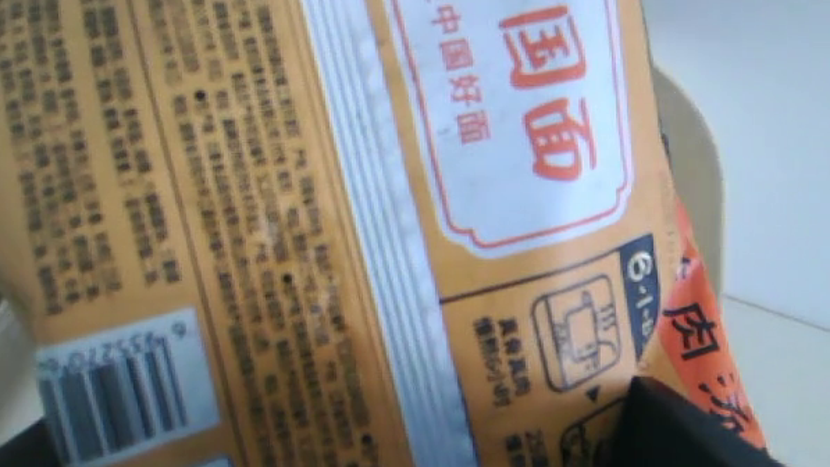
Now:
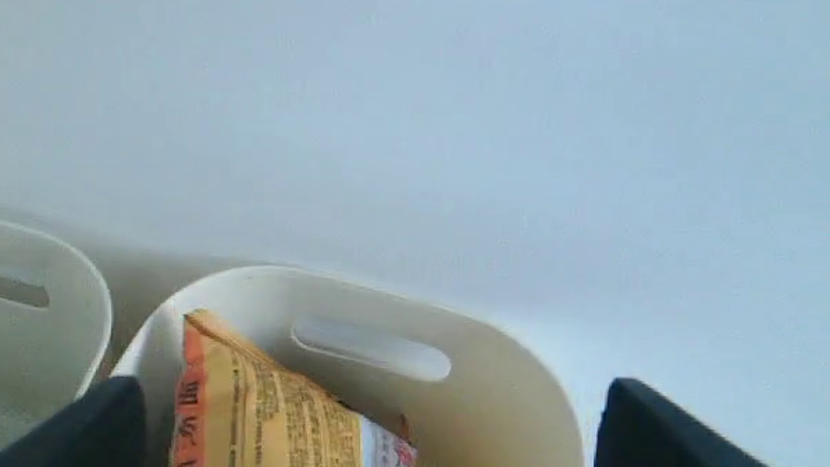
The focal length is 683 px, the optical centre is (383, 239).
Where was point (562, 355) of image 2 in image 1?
[691, 93]
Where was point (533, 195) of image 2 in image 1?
out of view
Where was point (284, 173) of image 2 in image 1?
out of view
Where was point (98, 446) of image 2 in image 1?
on the gripper
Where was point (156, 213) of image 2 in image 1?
out of view
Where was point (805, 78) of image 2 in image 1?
out of view
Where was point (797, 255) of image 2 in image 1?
out of view
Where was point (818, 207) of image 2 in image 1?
out of view
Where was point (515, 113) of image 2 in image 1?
out of view
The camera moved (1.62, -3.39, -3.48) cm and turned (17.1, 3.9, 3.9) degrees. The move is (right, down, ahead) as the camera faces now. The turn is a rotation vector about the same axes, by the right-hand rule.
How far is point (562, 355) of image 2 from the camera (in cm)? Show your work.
Match in image 1: (691, 93)
Lens distortion: small
Corrected for the turn = (691, 93) rotated by (-17.1, -3.9, -3.9) degrees = (627, 282)
Parallax in y = 282 - 355 = -73 px
Pixels from centre = 282 - 239 = 43 px
Depth = (focal length * move down - pixels from centre * move ahead) / parallax = (683 * (-3.39) - 43 * (-3.48)) / (-73) = (-2315.37 - (-149.64)) / (-73) = -2165.73 / (-73) = 29.7 cm
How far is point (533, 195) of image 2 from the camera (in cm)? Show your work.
Match in image 1: out of view, so can't triangulate
Depth by eye: about 24.3 cm
